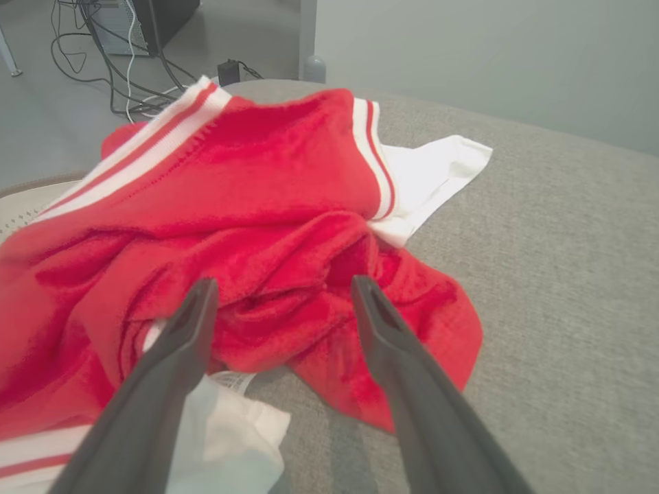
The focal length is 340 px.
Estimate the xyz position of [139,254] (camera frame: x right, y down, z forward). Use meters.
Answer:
(-0.068, 0.002, 0.114)

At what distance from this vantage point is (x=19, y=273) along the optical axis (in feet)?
0.376

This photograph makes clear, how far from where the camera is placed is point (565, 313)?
15.1 centimetres

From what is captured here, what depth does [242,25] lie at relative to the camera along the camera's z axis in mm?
1215

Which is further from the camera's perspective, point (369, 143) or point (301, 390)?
point (369, 143)

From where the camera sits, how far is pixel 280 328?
0.387 feet

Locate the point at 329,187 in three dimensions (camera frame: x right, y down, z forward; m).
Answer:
(0.000, -0.024, 0.138)

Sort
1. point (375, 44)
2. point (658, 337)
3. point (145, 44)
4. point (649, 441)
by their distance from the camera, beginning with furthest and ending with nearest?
point (145, 44), point (375, 44), point (658, 337), point (649, 441)

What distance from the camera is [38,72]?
98.5 cm

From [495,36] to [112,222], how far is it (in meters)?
0.566

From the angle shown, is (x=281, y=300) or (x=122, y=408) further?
(x=281, y=300)

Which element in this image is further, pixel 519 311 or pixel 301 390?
pixel 519 311

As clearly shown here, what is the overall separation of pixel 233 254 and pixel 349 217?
0.045 metres

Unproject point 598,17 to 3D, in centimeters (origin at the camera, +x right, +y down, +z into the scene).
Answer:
(33.1, -28.3, 44.3)

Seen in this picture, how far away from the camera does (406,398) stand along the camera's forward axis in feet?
0.225

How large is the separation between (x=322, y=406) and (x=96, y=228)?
0.107 meters

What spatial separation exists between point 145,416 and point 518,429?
0.124 metres

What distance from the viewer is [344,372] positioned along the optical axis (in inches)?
4.75

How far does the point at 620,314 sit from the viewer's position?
0.498ft

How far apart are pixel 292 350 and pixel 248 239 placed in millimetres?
43

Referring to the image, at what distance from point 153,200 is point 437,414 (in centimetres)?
11.8

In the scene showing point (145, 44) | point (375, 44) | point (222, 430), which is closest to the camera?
point (222, 430)

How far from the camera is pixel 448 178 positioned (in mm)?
197
